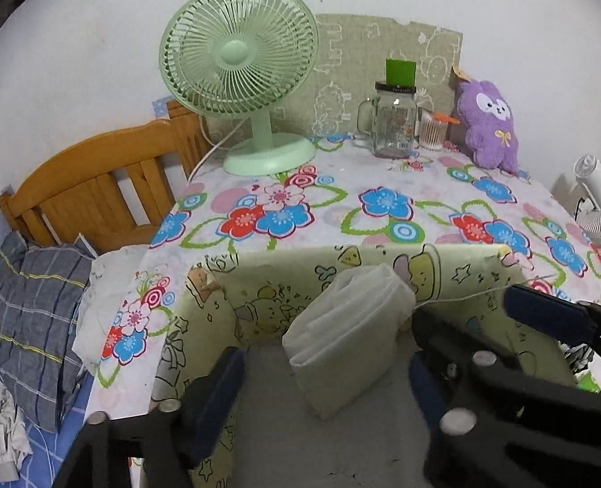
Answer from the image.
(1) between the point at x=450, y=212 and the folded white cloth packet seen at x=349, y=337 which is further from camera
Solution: The point at x=450, y=212.
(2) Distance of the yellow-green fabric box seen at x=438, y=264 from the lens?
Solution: 14.5 centimeters.
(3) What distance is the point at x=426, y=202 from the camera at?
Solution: 35.4 centimeters.
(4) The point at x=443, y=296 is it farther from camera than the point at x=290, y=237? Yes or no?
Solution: No.
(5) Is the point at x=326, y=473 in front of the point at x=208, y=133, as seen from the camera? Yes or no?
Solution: Yes.
